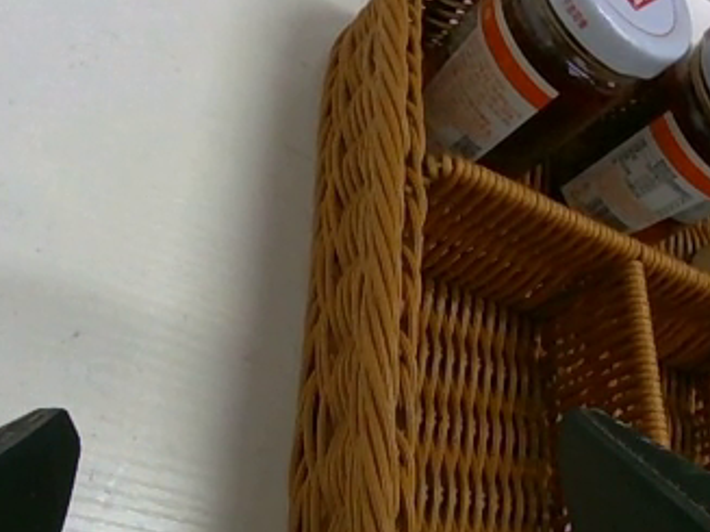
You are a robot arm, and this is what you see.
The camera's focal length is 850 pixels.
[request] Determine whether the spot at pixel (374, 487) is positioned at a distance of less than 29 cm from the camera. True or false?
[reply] True.
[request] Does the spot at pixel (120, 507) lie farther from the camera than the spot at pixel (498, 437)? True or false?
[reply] False.
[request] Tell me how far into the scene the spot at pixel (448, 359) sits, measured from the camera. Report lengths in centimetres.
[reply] Roughly 30.2 cm.
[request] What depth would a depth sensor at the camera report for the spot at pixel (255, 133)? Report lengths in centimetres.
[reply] 31.4 cm, roughly.
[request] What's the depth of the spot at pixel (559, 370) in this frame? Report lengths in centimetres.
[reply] Its depth is about 31.2 cm.
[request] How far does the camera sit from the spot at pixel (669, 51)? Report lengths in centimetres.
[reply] Maybe 28.4 cm.
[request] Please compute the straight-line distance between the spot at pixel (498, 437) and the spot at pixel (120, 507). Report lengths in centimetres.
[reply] 13.4 cm
